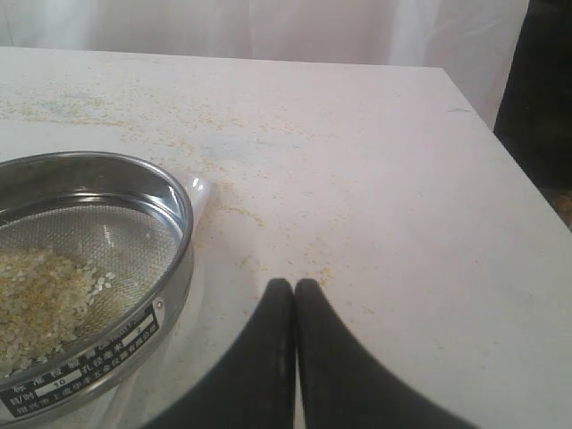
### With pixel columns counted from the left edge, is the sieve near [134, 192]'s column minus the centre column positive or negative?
negative

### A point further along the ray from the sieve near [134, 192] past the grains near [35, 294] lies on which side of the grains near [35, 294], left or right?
left

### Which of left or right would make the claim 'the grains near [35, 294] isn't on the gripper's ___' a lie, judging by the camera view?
left

